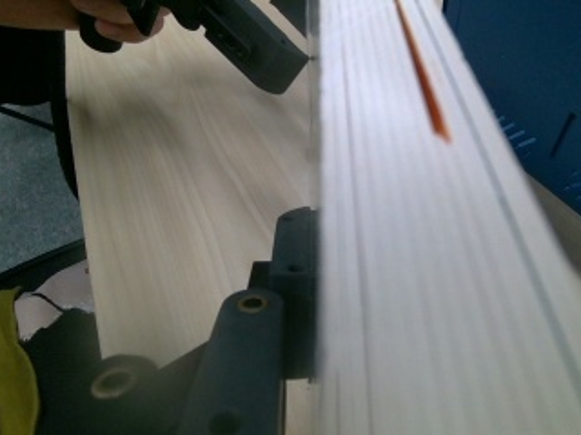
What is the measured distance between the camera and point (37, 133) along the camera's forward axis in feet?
5.602

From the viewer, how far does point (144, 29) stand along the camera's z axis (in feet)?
0.573

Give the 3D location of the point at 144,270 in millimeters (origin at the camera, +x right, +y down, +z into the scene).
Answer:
(-69, 25, 189)

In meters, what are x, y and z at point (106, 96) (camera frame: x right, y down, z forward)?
(-0.135, -0.089, 0.294)

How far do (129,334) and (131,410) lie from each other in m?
0.126

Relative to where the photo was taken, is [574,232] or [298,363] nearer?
[298,363]

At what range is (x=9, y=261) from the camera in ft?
4.160

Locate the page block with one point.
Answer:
(411, 225)

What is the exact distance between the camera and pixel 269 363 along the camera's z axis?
0.198 feet

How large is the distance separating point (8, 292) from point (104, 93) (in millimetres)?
155

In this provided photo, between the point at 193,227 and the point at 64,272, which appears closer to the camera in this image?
the point at 193,227

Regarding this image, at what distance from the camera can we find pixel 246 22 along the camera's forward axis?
0.485ft

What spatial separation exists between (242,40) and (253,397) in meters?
0.135

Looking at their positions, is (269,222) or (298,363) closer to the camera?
(298,363)

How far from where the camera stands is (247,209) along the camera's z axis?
201mm

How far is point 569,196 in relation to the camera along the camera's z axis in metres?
0.169

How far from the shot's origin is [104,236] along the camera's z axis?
0.680 feet
